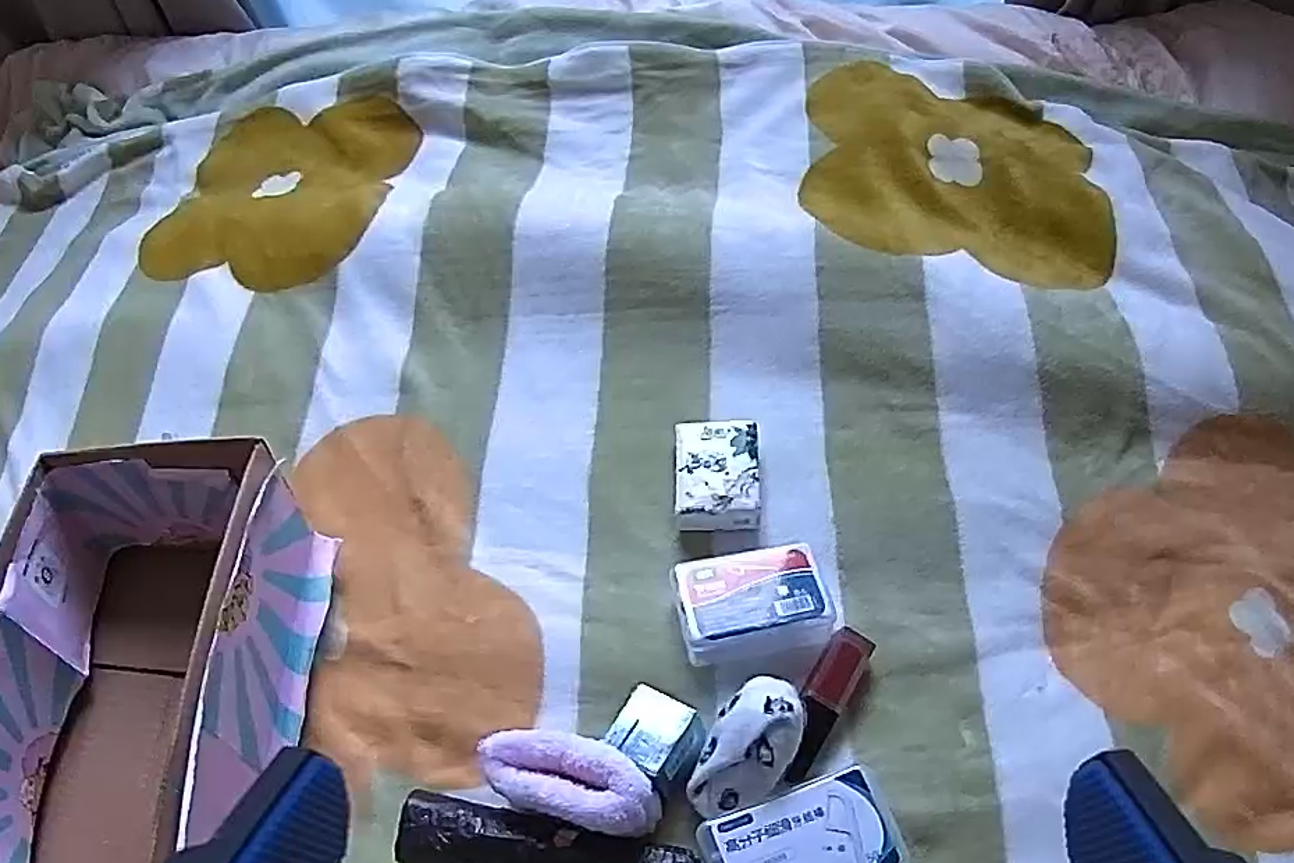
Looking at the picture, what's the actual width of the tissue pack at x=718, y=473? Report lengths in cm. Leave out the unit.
4.9
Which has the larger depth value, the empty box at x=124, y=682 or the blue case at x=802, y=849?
empty box
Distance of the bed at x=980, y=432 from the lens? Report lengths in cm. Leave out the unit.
50.3
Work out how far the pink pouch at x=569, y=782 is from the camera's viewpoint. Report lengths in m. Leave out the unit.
0.373
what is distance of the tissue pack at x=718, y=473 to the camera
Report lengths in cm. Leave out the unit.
48.1
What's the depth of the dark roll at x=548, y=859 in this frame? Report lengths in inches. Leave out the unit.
14.6
